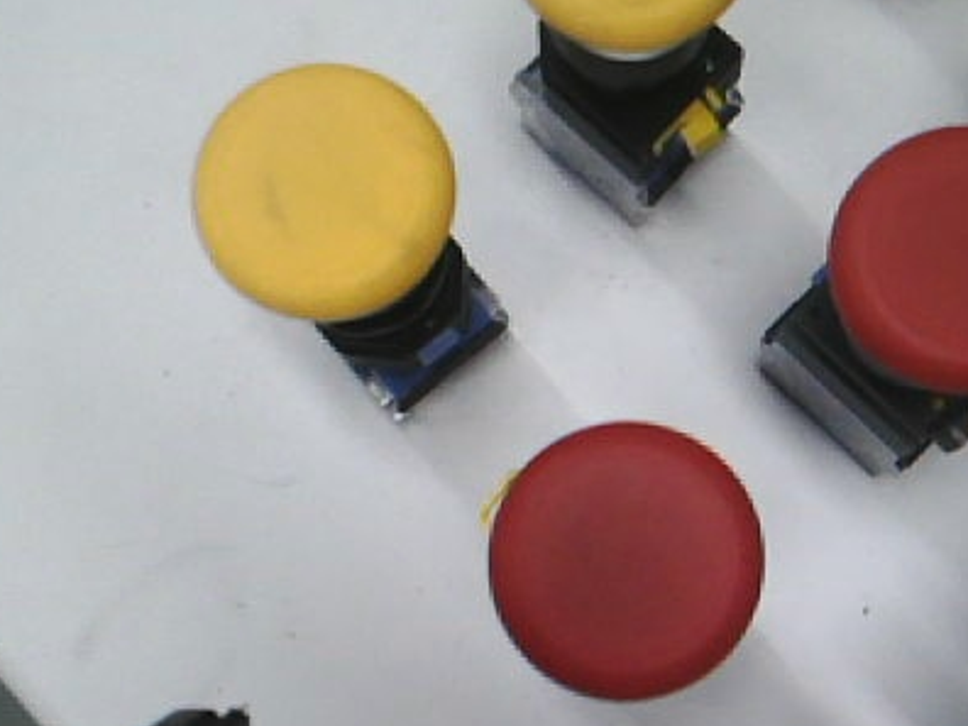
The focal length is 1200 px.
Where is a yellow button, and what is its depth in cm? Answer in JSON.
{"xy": [326, 169], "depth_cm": 17.4}
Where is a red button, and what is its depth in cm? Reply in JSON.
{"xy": [624, 561], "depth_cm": 16.4}
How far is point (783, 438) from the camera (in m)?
0.242
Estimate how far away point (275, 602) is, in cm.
23.7
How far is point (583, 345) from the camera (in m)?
0.244
